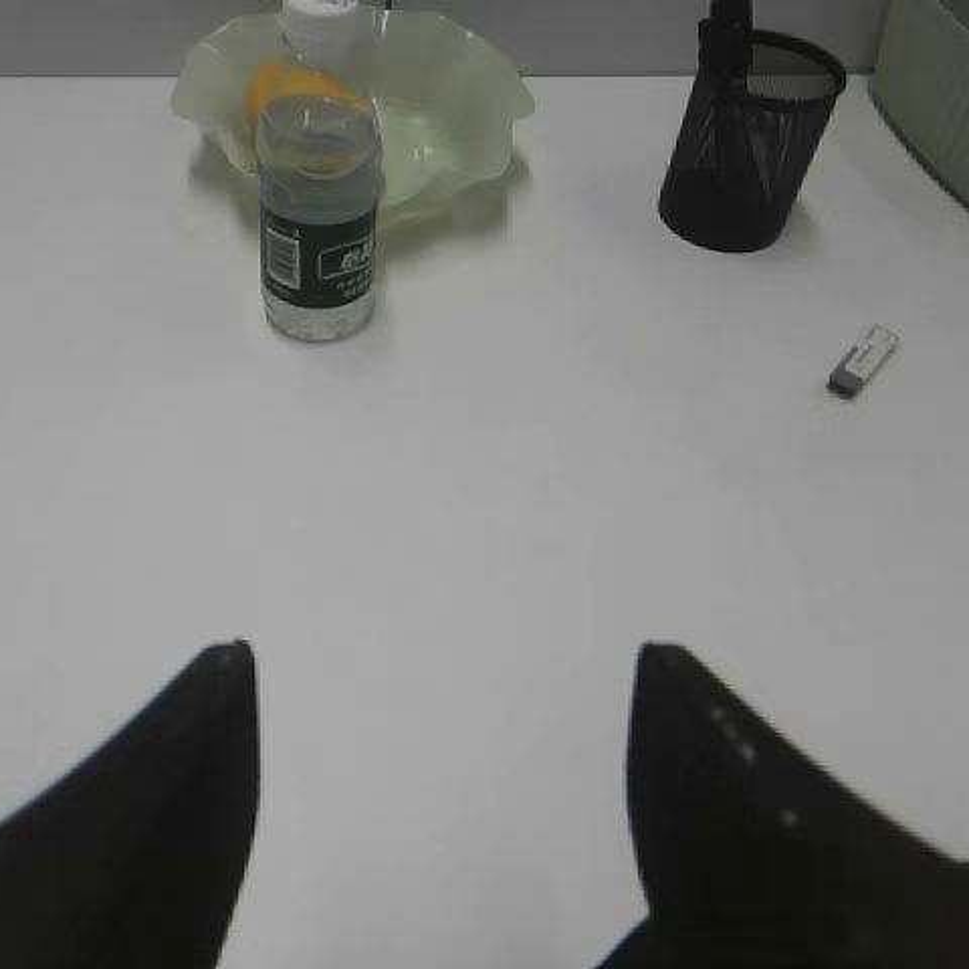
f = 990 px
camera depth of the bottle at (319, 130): 45 centimeters
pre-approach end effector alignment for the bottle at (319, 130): left by 5 centimeters, up by 5 centimeters
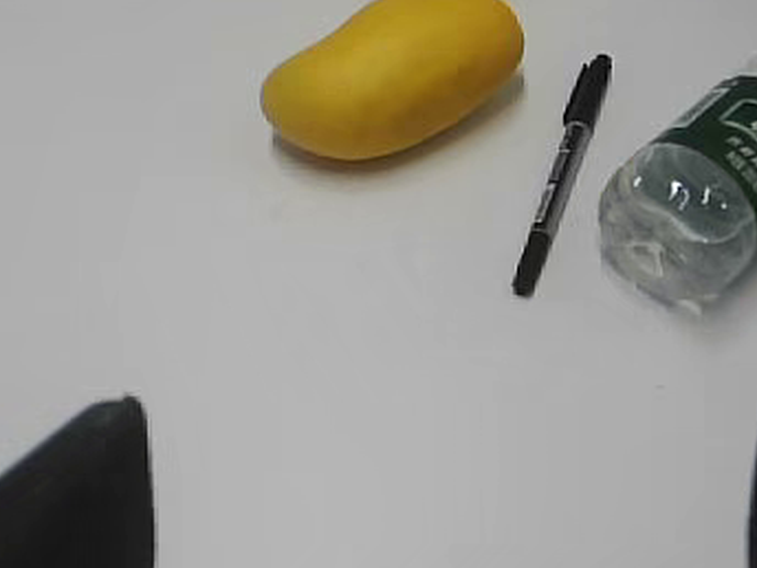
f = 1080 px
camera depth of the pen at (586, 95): 48 centimeters
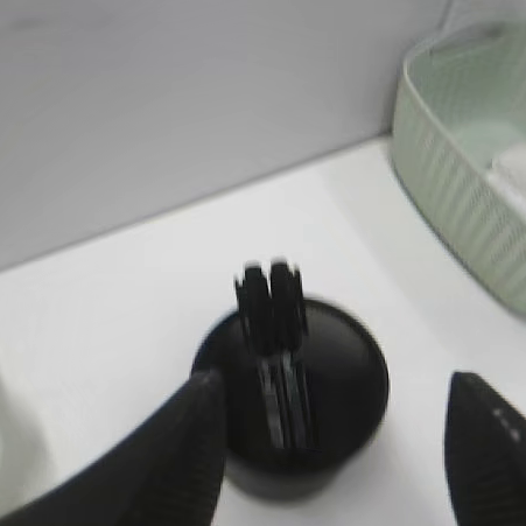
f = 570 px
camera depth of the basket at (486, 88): 45 centimeters
